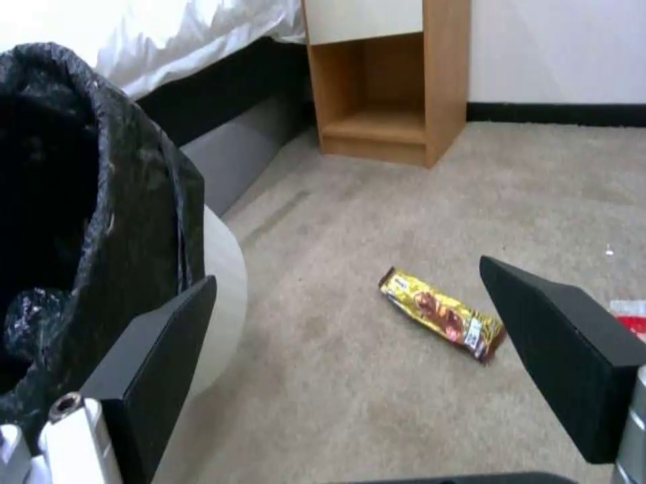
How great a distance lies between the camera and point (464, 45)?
99.8 centimetres

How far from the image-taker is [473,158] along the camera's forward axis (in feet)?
3.019

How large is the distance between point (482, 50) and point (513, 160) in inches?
12.69

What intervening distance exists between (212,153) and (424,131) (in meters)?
0.598

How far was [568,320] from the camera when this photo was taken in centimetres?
8.4

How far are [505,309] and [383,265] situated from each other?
557 mm

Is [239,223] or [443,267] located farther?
[239,223]

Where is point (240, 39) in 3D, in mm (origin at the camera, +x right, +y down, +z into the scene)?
(-211, -384, 849)

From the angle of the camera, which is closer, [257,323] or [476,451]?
[476,451]

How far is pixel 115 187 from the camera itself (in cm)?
23.5

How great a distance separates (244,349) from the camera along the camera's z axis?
1.889 feet

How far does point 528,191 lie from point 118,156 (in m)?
0.808

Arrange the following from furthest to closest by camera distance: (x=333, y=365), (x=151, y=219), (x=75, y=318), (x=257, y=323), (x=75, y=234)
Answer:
(x=257, y=323), (x=333, y=365), (x=75, y=234), (x=151, y=219), (x=75, y=318)

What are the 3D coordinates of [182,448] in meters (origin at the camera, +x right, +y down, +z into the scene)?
(-0.197, 0.223, 0.464)

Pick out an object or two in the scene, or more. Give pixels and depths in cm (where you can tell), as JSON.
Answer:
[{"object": "wrapper", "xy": [441, 314], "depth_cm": 53.0}, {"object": "bin", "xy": [100, 201]}]

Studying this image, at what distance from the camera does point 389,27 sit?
2.781ft

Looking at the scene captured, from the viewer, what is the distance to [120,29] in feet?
2.084

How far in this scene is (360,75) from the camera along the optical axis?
4.061ft
